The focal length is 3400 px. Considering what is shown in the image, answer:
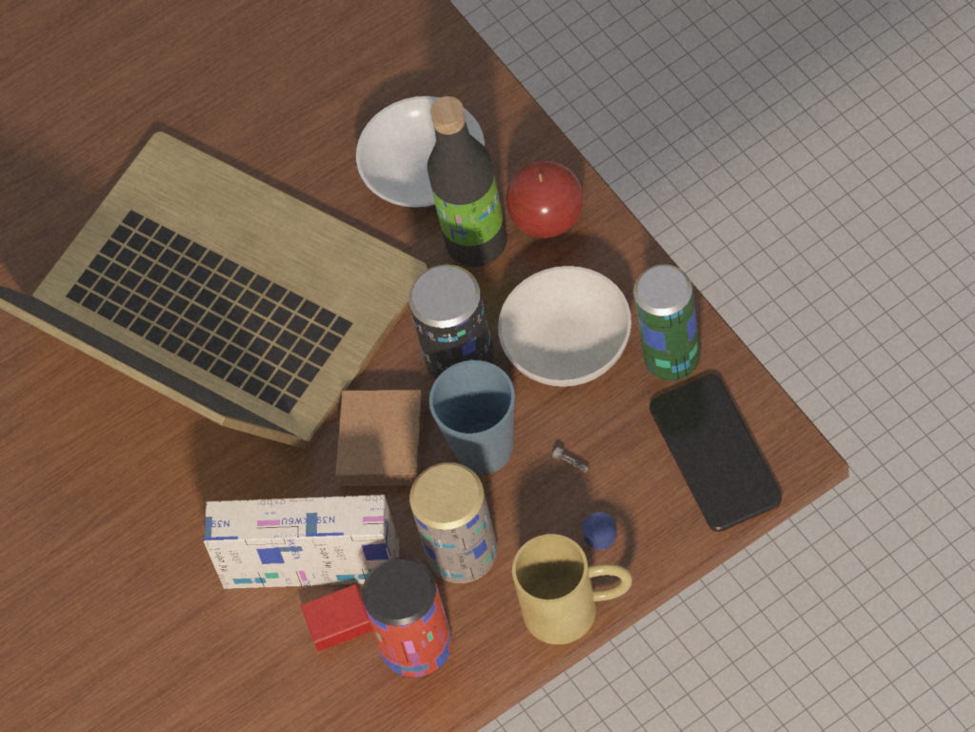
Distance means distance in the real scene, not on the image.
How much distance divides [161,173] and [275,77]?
0.157 m

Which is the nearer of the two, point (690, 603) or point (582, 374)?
point (582, 374)

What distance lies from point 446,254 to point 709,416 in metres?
0.316

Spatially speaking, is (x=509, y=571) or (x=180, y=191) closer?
(x=509, y=571)

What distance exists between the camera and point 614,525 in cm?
310.0

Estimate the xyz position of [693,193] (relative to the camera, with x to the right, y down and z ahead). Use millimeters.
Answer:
(261, -219, 4310)

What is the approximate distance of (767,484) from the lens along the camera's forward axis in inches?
122.52

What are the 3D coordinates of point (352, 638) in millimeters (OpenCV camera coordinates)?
(-122, 247, 3092)

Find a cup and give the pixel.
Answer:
(475,414)

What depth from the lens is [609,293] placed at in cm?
320.5

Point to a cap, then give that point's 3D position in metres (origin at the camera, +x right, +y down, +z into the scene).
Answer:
[599,531], at (0.102, 0.150, 3.099)

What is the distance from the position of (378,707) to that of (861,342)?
4.253 ft

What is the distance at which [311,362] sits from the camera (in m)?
3.223

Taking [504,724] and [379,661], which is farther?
[504,724]

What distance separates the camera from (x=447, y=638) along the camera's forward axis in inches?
120.01

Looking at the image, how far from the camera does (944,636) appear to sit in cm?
398.4

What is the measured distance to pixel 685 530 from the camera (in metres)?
3.109

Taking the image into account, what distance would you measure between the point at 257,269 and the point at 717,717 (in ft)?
3.224

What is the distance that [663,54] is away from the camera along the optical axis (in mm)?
4414
